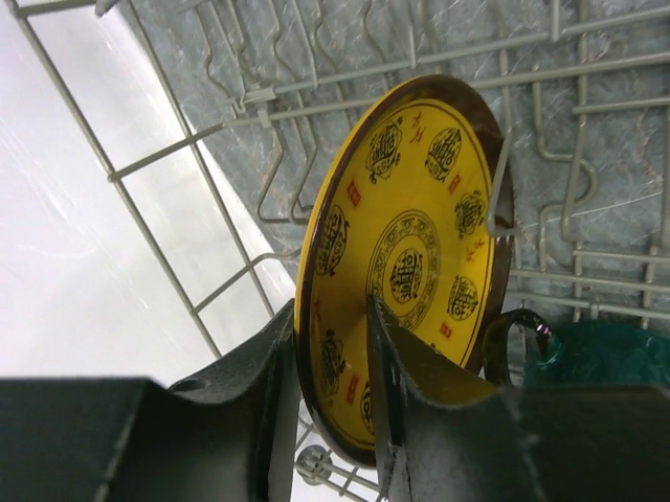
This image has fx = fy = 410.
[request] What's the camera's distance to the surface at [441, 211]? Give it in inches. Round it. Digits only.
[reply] 7
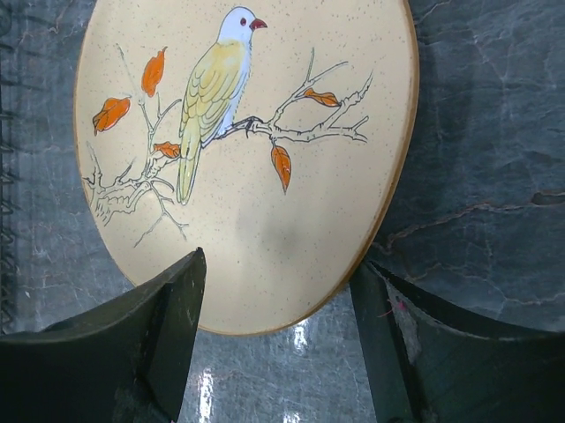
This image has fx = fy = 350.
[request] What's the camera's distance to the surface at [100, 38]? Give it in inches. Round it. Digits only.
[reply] 8
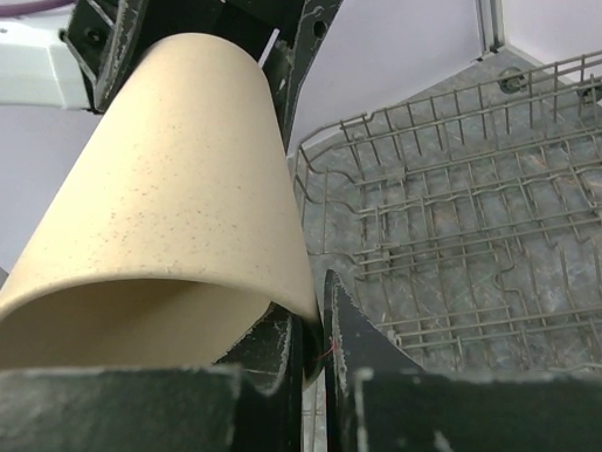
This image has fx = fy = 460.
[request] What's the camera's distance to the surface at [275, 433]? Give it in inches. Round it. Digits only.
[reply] 2
